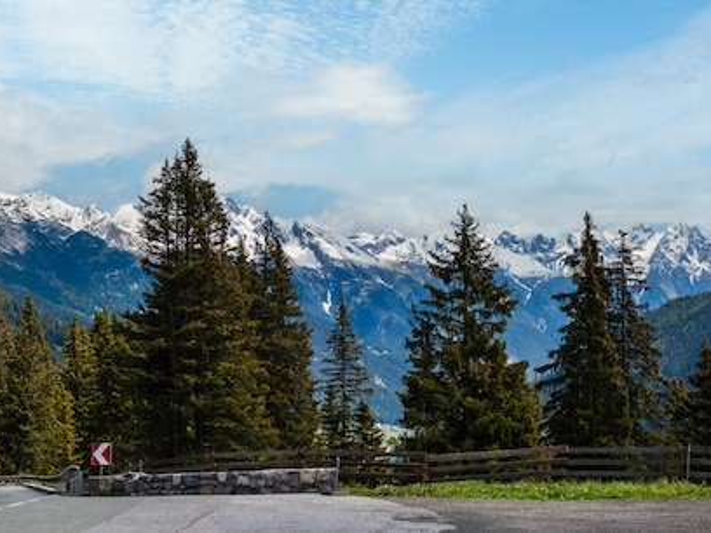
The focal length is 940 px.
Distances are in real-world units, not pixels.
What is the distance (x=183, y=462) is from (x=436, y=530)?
74.0 feet

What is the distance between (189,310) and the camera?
1631 inches

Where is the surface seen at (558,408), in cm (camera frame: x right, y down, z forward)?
(966, 677, 4510)

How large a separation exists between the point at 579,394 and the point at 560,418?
144 cm

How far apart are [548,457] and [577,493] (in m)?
6.93

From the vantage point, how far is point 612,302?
45.0 meters

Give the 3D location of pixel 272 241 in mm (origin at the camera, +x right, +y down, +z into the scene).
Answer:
(-4963, -1512, 55896)

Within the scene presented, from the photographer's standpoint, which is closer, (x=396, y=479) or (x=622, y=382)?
(x=396, y=479)

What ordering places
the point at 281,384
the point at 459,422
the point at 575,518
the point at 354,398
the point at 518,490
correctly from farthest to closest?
the point at 354,398 > the point at 281,384 > the point at 459,422 > the point at 518,490 > the point at 575,518

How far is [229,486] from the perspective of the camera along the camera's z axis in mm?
29164

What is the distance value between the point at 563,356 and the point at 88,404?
1707 inches

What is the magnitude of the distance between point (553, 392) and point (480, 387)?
5.36m

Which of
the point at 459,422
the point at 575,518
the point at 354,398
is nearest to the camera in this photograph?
the point at 575,518

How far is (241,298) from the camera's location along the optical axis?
146ft

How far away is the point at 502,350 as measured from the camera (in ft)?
133

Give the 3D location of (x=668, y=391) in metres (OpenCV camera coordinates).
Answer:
(15.90, 6.34, 48.42)

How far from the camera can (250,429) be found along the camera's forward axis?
142 feet

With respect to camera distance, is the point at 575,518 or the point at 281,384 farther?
the point at 281,384

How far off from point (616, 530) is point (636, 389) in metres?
29.9

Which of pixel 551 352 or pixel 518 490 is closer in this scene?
pixel 518 490

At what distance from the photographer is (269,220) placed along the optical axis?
54859 mm

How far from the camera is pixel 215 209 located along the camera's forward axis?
1716 inches

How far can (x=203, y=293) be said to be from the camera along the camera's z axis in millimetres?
42636
